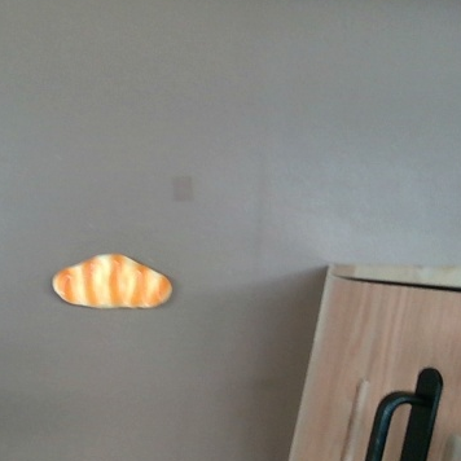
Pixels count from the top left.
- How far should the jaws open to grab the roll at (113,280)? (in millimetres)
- 61 mm or so.
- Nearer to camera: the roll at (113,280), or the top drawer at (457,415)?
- The top drawer is the nearer one.
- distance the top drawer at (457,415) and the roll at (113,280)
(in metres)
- My estimate is 0.365 m.
